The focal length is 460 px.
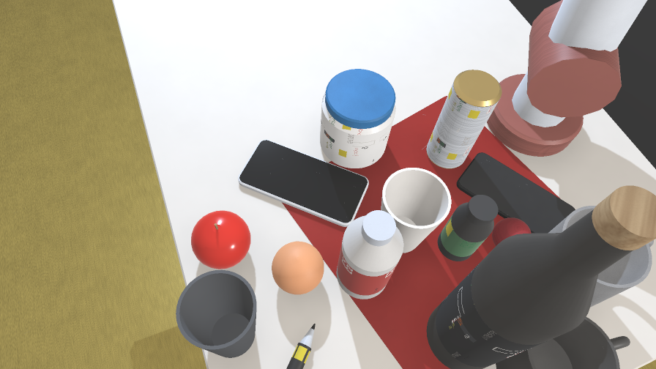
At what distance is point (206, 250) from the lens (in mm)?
475

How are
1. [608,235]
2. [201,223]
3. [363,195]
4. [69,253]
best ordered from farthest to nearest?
[69,253], [363,195], [201,223], [608,235]

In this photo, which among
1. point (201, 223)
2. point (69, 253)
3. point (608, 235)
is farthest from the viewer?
point (69, 253)

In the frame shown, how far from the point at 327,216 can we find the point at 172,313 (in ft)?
3.09

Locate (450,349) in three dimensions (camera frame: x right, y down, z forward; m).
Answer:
(0.118, 0.158, 0.438)

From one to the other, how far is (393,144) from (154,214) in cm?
107.1

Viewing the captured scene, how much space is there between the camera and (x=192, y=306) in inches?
16.55

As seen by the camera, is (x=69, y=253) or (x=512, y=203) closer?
(x=512, y=203)

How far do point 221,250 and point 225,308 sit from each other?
62mm

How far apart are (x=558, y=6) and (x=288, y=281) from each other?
44.4 cm

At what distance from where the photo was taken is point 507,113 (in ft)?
2.00

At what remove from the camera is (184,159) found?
58.9 centimetres

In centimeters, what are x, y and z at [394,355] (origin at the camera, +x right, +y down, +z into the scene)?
(7.0, 18.0, 48.1)

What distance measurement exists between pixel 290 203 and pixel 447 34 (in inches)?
15.57

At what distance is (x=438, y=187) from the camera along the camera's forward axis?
19.23 inches

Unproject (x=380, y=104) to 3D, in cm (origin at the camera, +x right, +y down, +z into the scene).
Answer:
(6.0, -9.2, 52.3)

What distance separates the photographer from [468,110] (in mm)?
498

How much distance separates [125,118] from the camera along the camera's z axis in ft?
5.39

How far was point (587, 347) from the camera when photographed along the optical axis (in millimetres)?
452

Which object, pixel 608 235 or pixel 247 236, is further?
pixel 247 236

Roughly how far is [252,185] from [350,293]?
178 millimetres

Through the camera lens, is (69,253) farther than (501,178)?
Yes

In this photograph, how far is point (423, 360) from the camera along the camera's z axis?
48.0cm
